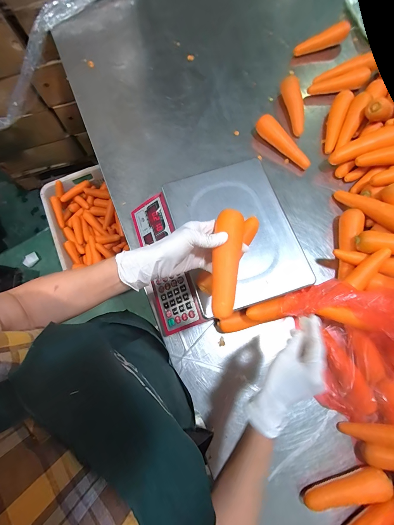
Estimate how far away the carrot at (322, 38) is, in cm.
75.9
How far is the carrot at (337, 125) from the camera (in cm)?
66.1
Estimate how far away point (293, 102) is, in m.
0.665
